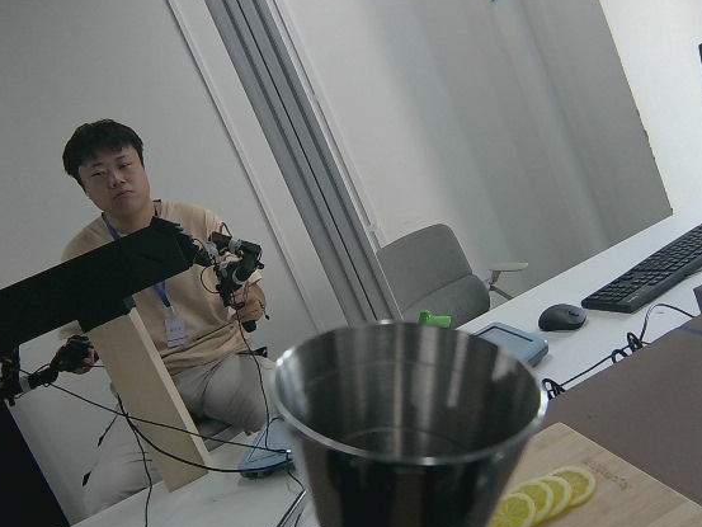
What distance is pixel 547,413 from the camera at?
0.774 m.
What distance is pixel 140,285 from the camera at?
1.236 m.
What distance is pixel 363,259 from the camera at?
0.698 m.
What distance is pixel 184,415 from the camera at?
1.328 m.
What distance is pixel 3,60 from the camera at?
2.275 m.
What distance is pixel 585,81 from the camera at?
2.339 m.
